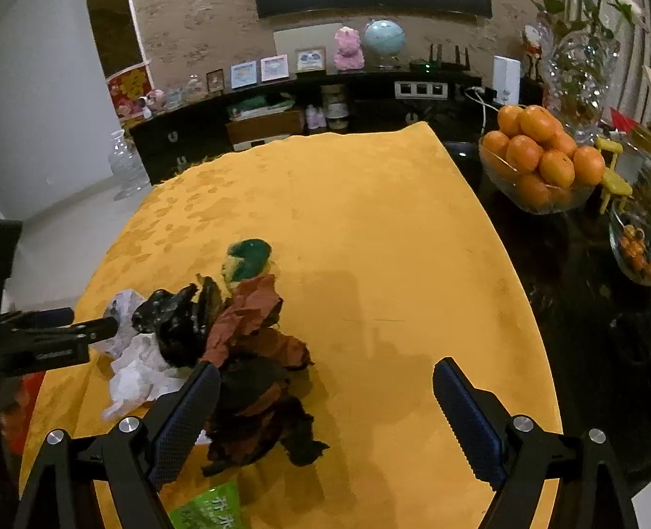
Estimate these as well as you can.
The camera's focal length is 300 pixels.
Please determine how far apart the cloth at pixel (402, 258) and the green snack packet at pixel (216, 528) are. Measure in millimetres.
276 millimetres
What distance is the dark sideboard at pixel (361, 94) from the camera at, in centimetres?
115 centimetres
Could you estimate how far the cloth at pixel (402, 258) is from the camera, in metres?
0.29 metres
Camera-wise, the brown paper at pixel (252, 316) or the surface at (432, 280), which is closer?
The brown paper at pixel (252, 316)
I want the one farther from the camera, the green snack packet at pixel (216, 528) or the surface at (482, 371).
The surface at (482, 371)
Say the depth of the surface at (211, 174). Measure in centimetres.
51 centimetres
